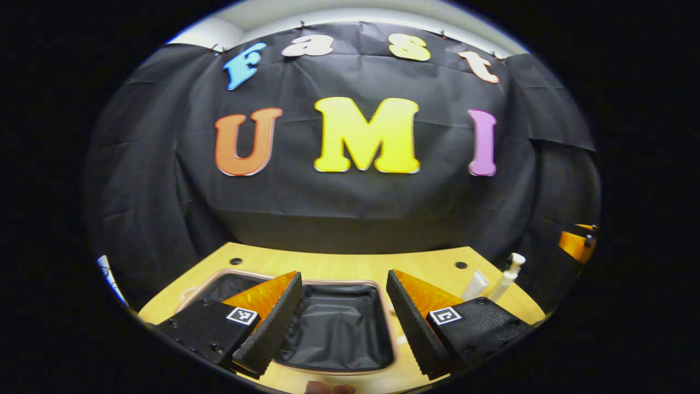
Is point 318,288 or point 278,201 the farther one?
point 278,201

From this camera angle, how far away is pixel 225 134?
0.50 m

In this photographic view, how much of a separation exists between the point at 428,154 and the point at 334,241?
0.46 metres

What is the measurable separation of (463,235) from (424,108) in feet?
1.86

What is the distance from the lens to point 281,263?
508 millimetres

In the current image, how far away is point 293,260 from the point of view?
0.53 meters

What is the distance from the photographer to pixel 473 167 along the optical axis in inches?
19.95

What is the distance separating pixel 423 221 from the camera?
559 millimetres

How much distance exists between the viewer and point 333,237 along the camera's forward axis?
0.57 meters

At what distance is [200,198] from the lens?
1.775ft

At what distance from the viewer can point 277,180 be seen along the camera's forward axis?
53.0 centimetres

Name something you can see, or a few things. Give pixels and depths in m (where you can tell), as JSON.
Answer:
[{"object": "pink suitcase", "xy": [389, 328], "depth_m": 0.234}, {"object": "white pump bottle", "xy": [506, 276]}, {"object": "white tube", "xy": [477, 284]}, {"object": "wooden table", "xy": [350, 265], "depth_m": 0.531}]

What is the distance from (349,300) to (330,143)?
49.3cm

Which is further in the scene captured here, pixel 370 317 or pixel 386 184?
pixel 386 184

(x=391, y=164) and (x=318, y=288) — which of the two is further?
(x=391, y=164)

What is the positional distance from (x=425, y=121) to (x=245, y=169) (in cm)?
64.1

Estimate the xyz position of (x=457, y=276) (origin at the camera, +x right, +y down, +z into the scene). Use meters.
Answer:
(0.351, 0.282, 0.429)

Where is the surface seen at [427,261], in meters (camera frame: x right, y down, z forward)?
(0.278, 0.252, 0.535)
